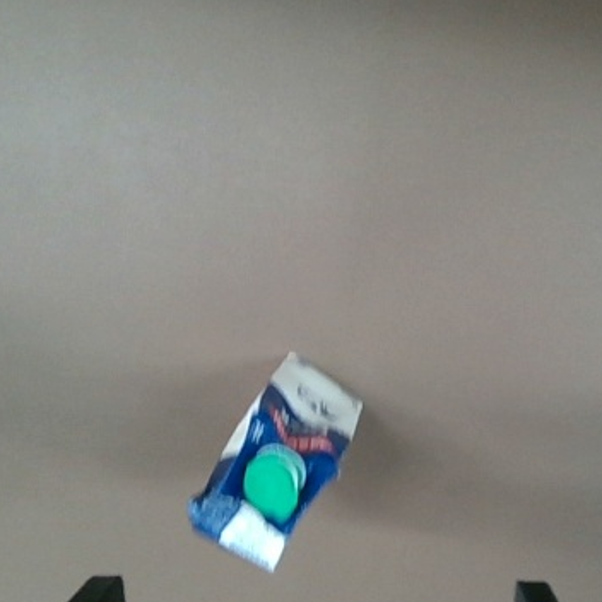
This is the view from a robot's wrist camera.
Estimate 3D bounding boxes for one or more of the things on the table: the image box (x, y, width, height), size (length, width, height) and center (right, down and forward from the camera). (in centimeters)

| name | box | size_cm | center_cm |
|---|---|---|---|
| blue and white carton | [190, 352, 173, 219] | [7.6, 6.9, 19.5] | [-1.0, 9.6, 45.6] |

